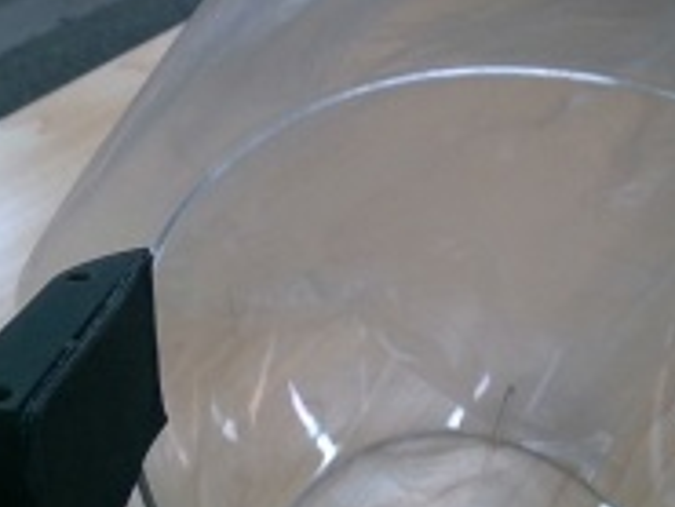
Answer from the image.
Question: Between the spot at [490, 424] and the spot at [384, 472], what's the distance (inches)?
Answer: 1.9 in

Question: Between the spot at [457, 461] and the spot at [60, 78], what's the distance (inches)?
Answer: 59.1 in

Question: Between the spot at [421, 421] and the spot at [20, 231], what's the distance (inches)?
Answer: 8.2 in

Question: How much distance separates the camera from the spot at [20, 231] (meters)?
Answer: 0.375 m

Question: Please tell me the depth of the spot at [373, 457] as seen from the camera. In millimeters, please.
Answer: 299 mm

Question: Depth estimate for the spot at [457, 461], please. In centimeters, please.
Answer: 29.9 cm

